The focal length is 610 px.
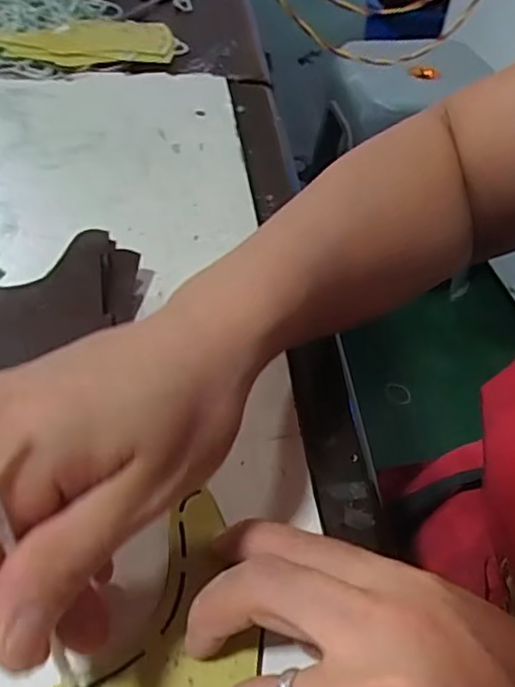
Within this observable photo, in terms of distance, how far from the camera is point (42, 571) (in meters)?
0.159

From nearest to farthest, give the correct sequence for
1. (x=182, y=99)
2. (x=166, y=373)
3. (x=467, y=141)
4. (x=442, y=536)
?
(x=166, y=373) < (x=467, y=141) < (x=442, y=536) < (x=182, y=99)

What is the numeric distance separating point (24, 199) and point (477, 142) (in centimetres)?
27.0

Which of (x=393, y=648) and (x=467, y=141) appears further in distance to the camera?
(x=467, y=141)

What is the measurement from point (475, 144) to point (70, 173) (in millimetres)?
259

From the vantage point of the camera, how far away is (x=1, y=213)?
1.243ft

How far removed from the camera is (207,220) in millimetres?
387

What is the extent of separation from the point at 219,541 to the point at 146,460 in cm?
8.0

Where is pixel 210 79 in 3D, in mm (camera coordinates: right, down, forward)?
(-39, -220, 519)

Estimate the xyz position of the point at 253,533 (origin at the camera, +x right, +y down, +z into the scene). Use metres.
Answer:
(-0.001, 0.071, 0.224)

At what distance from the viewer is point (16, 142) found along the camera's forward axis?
1.444 feet

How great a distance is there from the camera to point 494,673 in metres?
0.157

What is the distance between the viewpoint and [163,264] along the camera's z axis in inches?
14.08

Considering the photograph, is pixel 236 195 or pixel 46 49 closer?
pixel 236 195

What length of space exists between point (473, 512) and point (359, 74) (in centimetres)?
101.5

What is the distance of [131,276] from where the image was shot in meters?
0.335

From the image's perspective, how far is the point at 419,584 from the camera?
184 millimetres

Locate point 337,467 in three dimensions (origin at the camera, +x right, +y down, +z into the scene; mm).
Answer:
(37, 58, 281)

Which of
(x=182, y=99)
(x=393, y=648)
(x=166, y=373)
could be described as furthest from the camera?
(x=182, y=99)

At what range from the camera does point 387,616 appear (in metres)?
0.169

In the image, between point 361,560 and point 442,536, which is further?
point 442,536

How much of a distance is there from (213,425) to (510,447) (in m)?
0.102

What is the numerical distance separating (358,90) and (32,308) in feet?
3.444
